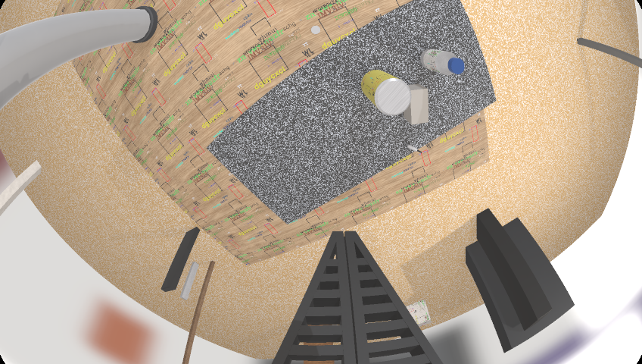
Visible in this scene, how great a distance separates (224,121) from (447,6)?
57.1 cm

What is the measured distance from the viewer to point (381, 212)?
654mm

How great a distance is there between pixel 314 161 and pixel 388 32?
0.342 metres

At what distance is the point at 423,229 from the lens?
1.634 meters

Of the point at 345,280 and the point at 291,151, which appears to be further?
the point at 291,151

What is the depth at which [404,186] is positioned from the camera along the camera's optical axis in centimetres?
60.3

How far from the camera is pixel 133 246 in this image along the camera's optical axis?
1732 mm

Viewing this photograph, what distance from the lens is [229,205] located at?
62.1 centimetres

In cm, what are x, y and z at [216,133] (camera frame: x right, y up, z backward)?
(-24.9, 11.5, -49.5)

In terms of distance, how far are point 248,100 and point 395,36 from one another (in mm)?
342

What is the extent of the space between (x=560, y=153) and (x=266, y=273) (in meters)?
3.003

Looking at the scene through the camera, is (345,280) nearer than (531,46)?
Yes

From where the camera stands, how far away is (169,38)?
0.351 metres

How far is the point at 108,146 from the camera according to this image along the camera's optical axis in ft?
3.637

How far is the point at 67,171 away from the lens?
1.175m

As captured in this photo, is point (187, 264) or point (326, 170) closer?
point (326, 170)

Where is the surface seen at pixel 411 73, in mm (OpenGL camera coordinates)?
(197, 236, -427)
